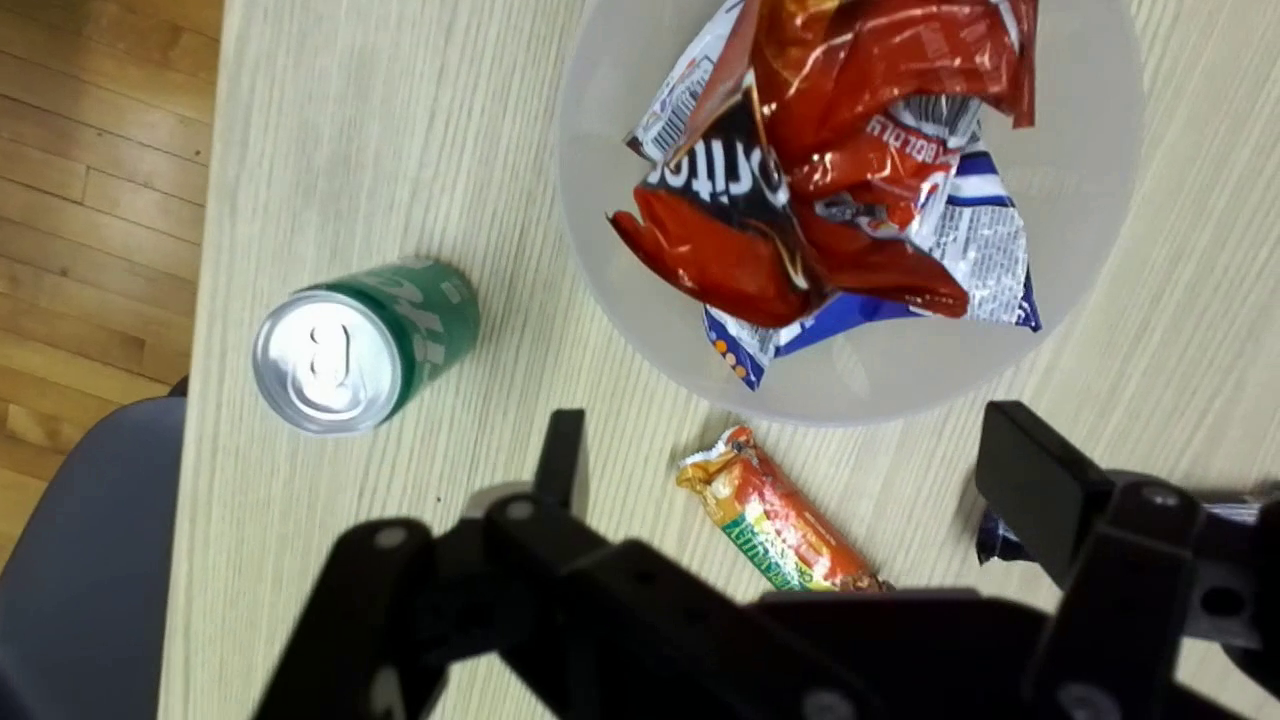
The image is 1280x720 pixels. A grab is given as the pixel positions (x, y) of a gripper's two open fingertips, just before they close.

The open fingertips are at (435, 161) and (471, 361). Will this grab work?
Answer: No

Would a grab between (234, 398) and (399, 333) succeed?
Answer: No

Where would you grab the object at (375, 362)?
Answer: [[304, 258], [418, 425]]

